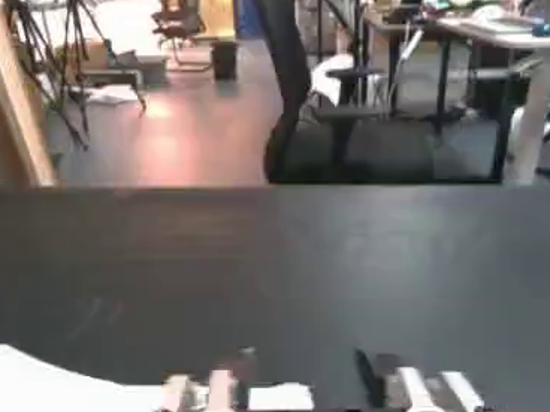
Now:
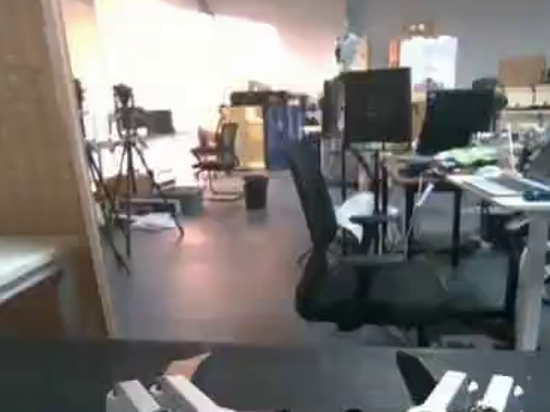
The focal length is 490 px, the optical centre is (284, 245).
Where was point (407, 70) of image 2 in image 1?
out of view
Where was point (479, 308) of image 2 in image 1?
[463, 175]
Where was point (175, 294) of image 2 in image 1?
[139, 170]
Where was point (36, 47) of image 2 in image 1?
out of view
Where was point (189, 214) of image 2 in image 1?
[151, 85]
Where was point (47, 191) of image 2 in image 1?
out of view
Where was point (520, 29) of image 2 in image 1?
out of view
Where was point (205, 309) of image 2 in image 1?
[171, 185]
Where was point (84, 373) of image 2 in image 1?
out of view
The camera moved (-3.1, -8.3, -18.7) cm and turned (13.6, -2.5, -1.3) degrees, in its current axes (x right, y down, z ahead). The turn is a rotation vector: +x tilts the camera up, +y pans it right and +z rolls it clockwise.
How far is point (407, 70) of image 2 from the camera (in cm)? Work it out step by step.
Match in image 1: out of view, so can't triangulate
Estimated depth ≈ 214.4 cm
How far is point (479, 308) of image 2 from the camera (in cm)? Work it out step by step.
Match in image 1: (463, 175)
Lens distortion: small
Without the rotation = (463, 175) rotated by (-13.6, 2.5, 1.3) degrees = (487, 296)
Shift in y = 296 - 308 = -12 px
Pixels from centre = 296 - 245 = 51 px
Depth = (focal length × move down - pixels from centre × move ahead) / shift = (490 × (-8.3) - 51 × (-18.7)) / (-12) = (-4067 - (-953.7)) / (-12) = -3113.3 / (-12) = 259.4 cm
